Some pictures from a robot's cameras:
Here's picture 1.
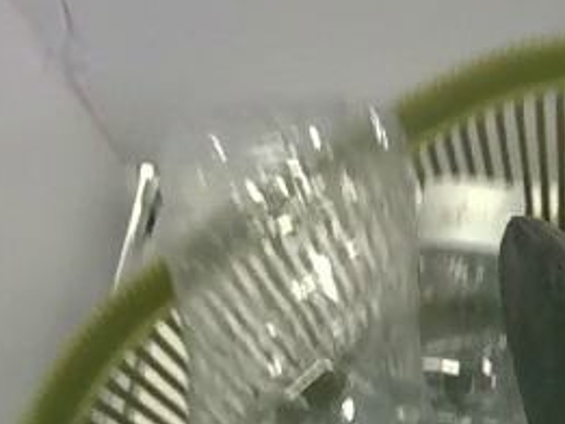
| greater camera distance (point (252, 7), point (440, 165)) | point (252, 7) |
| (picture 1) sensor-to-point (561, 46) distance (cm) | 26.4 |
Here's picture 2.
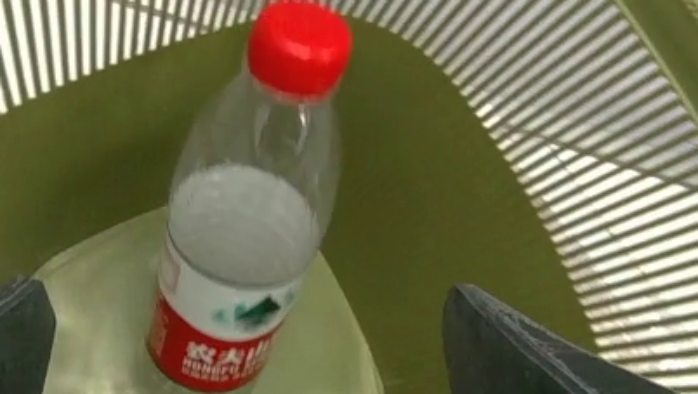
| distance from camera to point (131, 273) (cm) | 44.2 |
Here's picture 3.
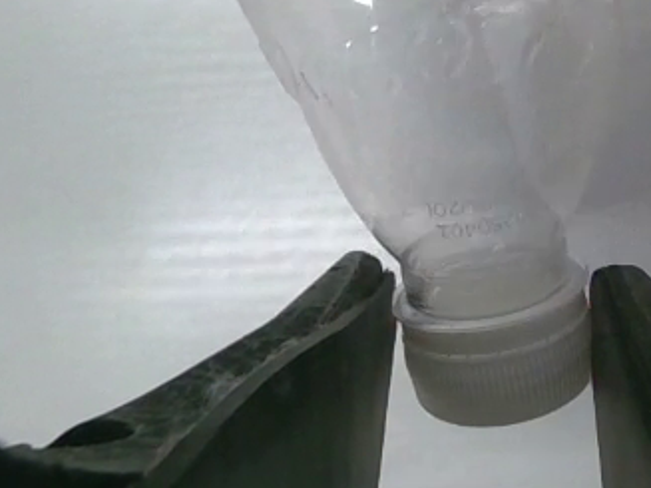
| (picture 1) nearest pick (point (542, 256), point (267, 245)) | point (542, 256) |
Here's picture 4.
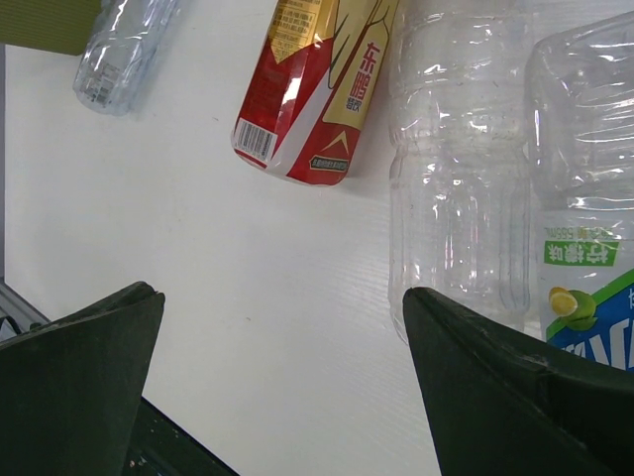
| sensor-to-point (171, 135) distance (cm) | 39.4 |
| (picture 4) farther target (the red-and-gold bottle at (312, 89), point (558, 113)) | red-and-gold bottle at (312, 89) |
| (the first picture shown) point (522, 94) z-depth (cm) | 27.3 |
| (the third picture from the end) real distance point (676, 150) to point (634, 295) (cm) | 5.8 |
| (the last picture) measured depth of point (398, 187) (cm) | 20.8 |
